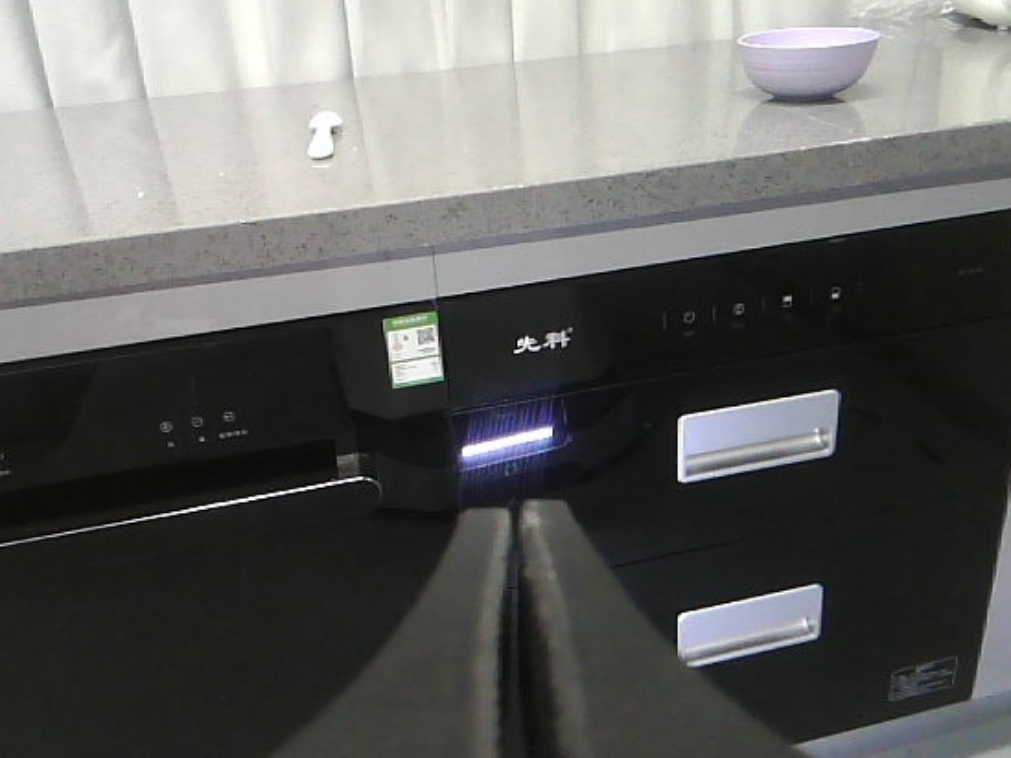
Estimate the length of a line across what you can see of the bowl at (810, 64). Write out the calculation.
True span ~ 11.3 cm
Opposite edges: (743, 64), (868, 64)
Span in pixels = 868 - 743 = 125 px
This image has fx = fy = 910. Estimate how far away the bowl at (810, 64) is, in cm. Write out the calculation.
Distance = focal length * true span / span in pixels = 910 * 11.3 / 125 = 82.3 cm
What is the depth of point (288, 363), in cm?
73.4
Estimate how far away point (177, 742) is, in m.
0.851
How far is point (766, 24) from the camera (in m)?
1.353
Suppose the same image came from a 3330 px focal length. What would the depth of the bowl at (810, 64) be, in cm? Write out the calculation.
Distance = focal length * true span / span in pixels = 3330 * 11.3 / 125 = 301.0 cm
